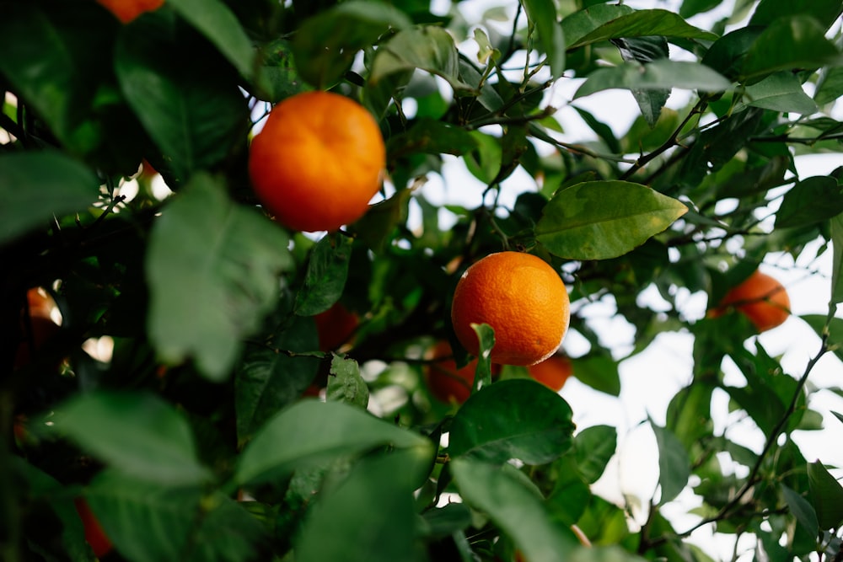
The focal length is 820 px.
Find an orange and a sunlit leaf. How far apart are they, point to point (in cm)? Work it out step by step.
Orange: at (318, 161), depth ≈ 40.4 cm
Sunlit leaf: at (604, 218), depth ≈ 52.9 cm
Difference across the image ≈ 17.1 cm
Depth difference = 52.9 - 40.4 = 12.5 cm
Total distance = √(difference across the image² + depth difference²) = √(17.1² + 12.5²) = 21.2 cm
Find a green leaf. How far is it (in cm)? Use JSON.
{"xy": [211, 275], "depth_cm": 33.8}
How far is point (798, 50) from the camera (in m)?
0.445
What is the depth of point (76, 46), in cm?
39.4
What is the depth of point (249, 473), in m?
0.364
